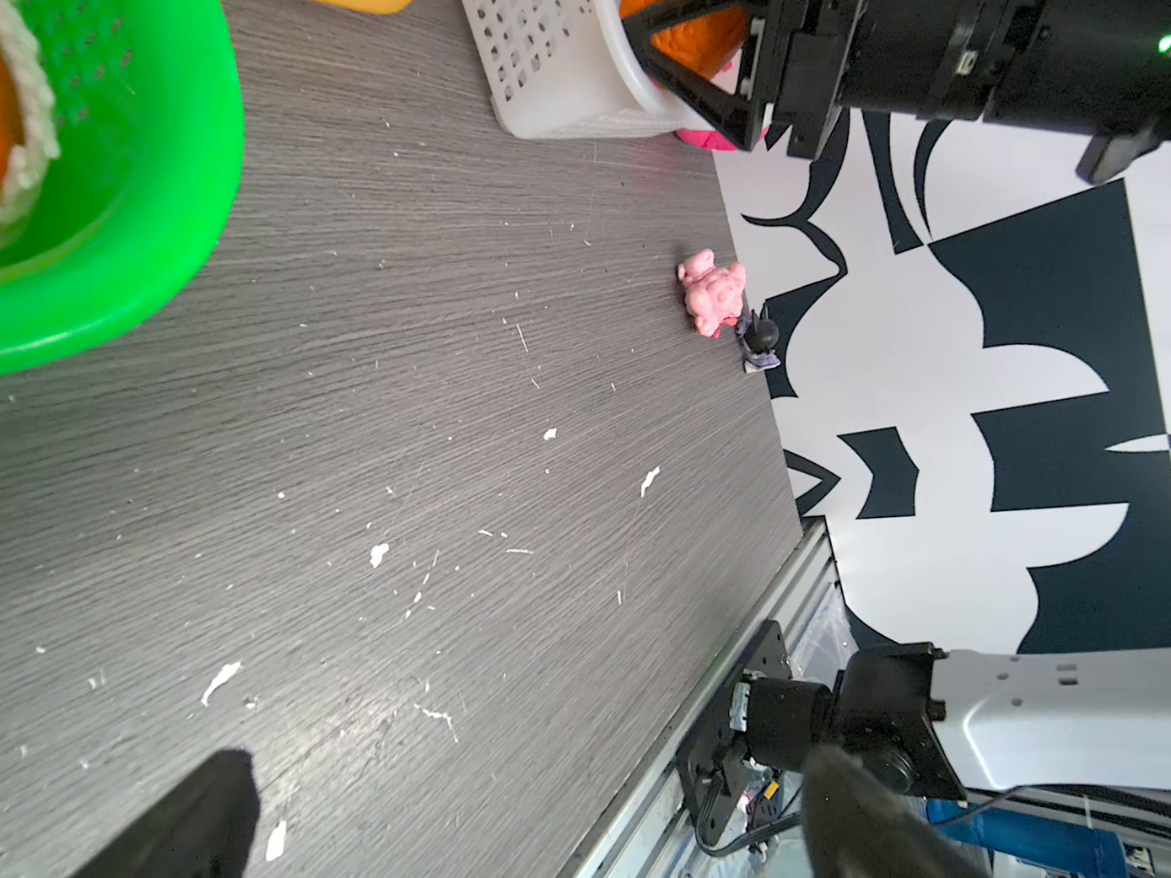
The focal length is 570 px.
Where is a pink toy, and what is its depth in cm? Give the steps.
Position in the image: (715, 288)
Endpoints: (685, 301), (745, 284)
Size in pixels = √((745 - 685)² + (301 - 284)²) = 62 px
Actual size ≈ 5.5 cm
Depth = focal length · actual size / size in pixels = 570 · 5.5 / 62 = 50.6 cm
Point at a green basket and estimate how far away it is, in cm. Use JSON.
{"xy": [130, 214], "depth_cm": 11.5}
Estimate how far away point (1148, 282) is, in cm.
47.4
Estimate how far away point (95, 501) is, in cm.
18.0
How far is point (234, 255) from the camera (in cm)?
22.3
